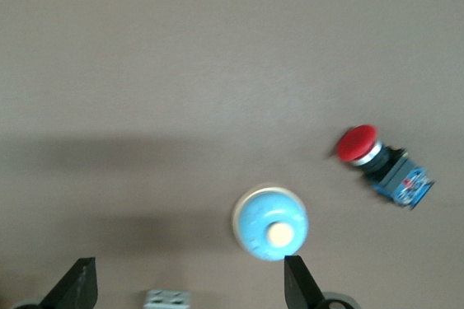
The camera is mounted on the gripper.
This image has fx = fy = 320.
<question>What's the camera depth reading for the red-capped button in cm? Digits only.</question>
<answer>26.6</answer>
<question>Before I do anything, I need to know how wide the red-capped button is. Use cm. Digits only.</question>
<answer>3.8</answer>
